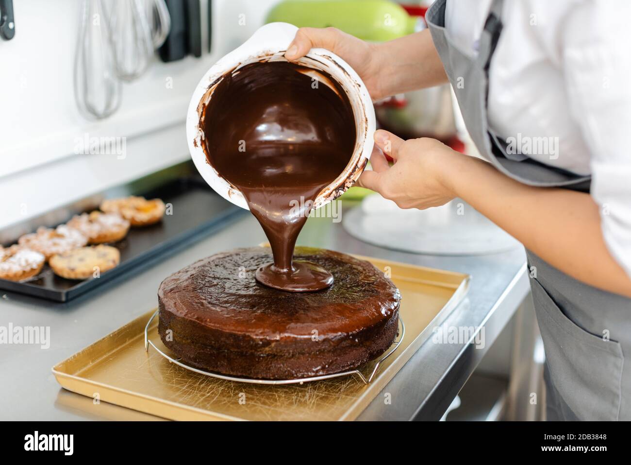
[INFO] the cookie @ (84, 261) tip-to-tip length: 0.1 m
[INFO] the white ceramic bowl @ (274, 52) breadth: 0.2 m
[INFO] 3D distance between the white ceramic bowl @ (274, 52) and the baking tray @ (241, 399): 0.4 m
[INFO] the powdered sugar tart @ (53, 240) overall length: 0.1 m
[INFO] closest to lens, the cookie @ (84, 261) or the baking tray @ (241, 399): the baking tray
